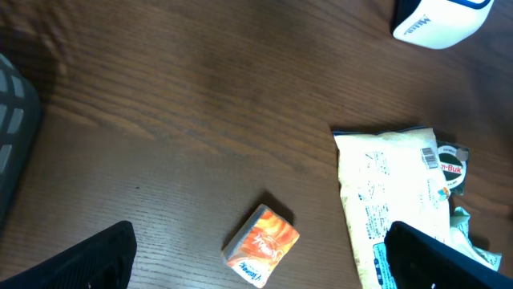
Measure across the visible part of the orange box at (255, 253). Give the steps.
True size ≈ 7.3 cm
Edges: (239, 273), (283, 219)
Apparent size = √((283 - 239)² + (273 - 219)²) = 70 px
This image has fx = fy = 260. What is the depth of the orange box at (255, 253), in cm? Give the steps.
Distance = focal length · true size / apparent size = 260 · 7.3 / 70 = 27.1 cm
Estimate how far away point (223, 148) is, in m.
0.30
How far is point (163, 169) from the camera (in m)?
0.28
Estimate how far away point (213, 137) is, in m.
0.30
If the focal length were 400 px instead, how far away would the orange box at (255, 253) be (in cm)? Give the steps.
Distance = focal length · true size / apparent size = 400 · 7.3 / 70 = 41.7 cm
